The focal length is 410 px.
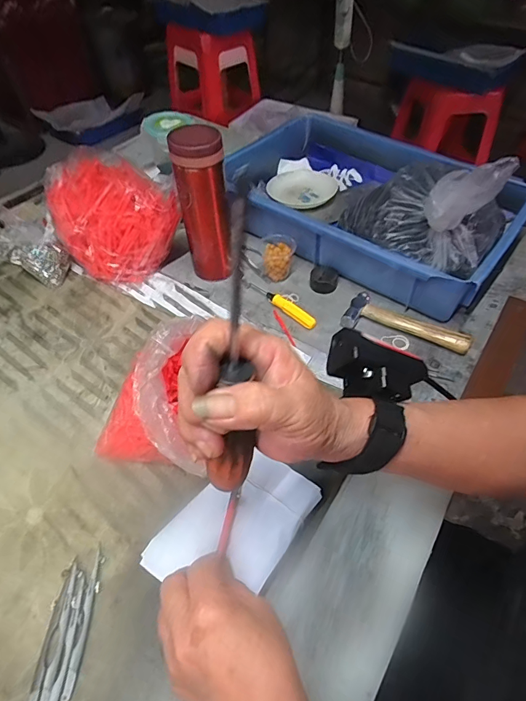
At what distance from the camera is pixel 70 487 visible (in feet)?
1.337

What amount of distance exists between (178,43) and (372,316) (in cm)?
200.6

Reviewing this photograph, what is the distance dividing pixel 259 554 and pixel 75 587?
15.7 cm

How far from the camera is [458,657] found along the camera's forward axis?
25.6cm

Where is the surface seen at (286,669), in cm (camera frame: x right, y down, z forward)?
(1.5, 18.9, 23.3)

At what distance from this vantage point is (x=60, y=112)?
2.307 metres

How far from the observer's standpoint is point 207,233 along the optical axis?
0.552m

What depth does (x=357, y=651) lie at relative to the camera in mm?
299

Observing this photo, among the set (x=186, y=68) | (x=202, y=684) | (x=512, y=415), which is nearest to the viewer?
(x=202, y=684)

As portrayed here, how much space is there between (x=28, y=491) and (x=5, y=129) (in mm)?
2492

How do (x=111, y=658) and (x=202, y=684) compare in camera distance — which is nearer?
(x=202, y=684)

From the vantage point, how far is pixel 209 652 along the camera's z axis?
0.233 metres

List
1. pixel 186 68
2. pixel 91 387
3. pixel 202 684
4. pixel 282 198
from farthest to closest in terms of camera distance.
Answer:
1. pixel 186 68
2. pixel 282 198
3. pixel 91 387
4. pixel 202 684

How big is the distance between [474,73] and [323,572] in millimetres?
1840

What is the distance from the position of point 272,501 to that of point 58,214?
48.7cm

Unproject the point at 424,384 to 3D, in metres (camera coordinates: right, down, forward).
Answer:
(0.188, 0.040, 0.465)

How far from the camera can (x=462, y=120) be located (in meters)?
1.654

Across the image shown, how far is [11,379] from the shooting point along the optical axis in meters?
0.487

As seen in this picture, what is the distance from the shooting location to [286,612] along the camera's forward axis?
12.56 inches

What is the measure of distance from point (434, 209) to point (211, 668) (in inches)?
17.77

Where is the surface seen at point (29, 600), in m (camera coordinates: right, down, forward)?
(-0.191, 0.207, 0.343)

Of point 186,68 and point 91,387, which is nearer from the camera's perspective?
point 91,387

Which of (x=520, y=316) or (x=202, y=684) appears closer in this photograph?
(x=202, y=684)
